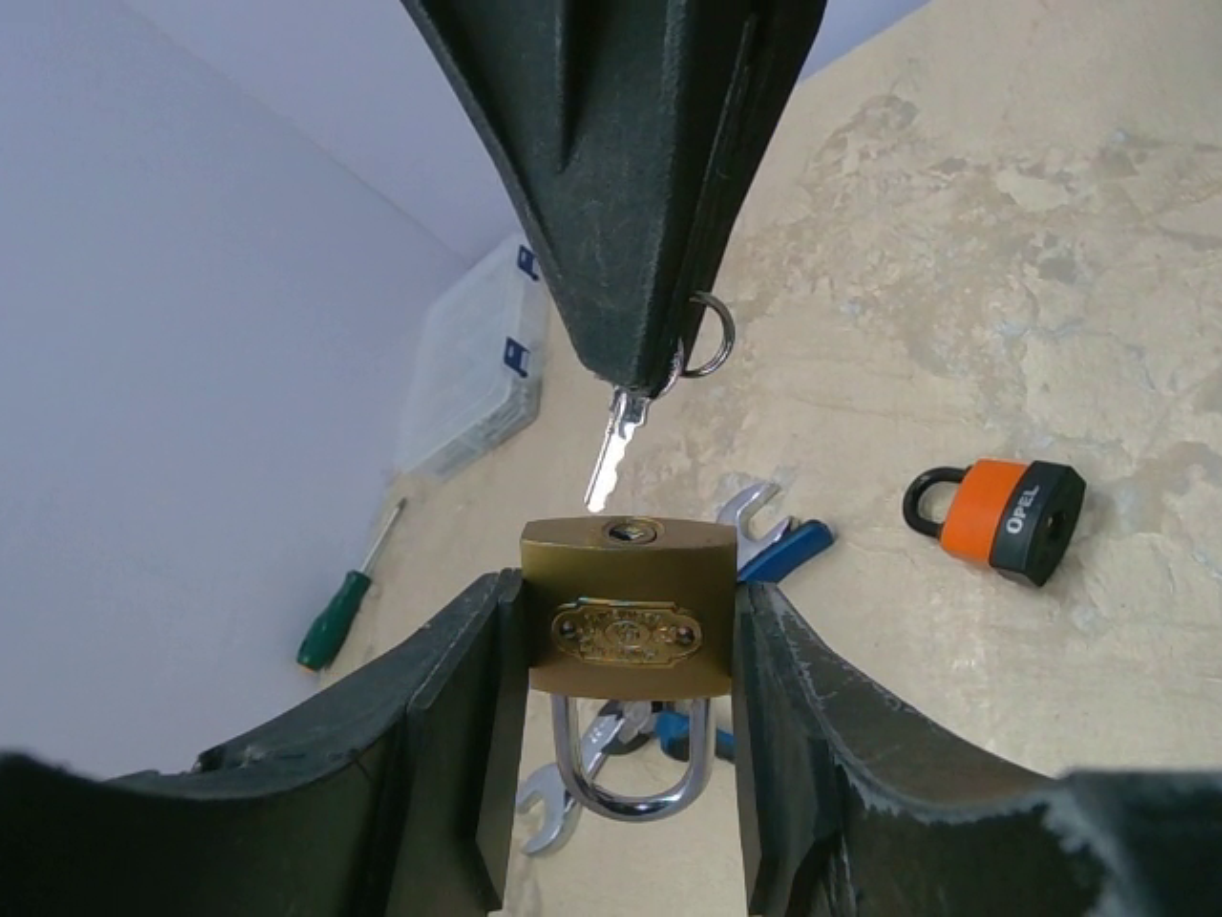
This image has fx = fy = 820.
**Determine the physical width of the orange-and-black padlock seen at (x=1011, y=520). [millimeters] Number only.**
42

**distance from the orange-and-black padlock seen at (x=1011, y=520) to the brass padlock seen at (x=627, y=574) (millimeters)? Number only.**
219

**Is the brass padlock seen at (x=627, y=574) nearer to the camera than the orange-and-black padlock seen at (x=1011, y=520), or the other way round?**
brass padlock

